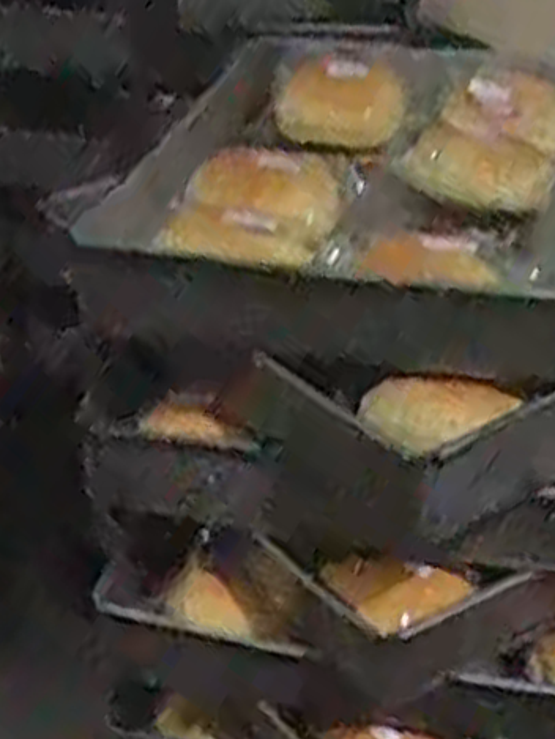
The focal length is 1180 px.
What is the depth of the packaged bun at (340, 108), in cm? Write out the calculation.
Endpoints: (273, 102), (407, 102)
Physical span ≈ 10.3 cm
Span in the image = 407 - 273 = 134 px
Depth = focal length · physical span / span in the image = 1180 · 10.3 / 134 = 90.7 cm
